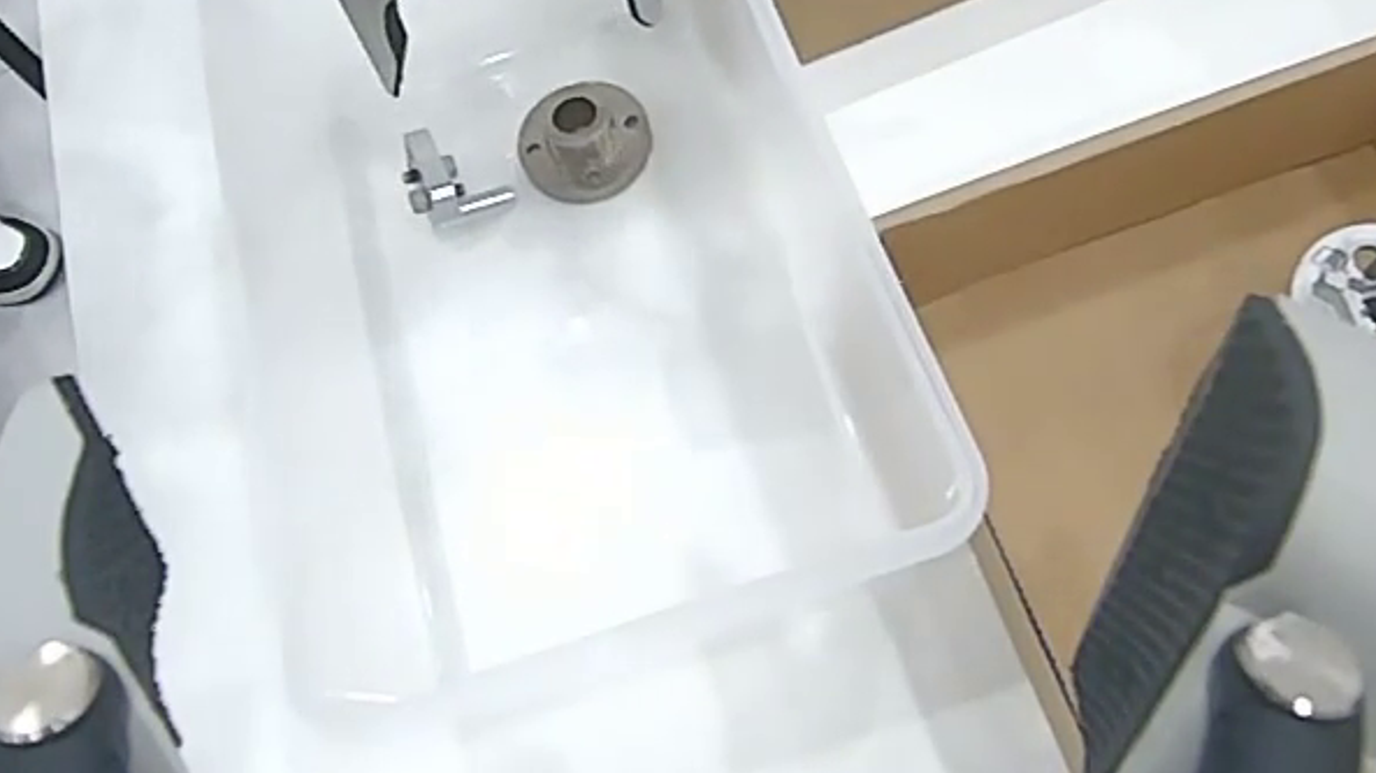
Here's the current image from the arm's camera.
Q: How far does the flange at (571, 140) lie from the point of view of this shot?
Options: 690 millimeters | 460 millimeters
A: 460 millimeters
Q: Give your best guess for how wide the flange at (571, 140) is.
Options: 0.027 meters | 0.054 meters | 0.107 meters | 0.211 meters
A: 0.054 meters
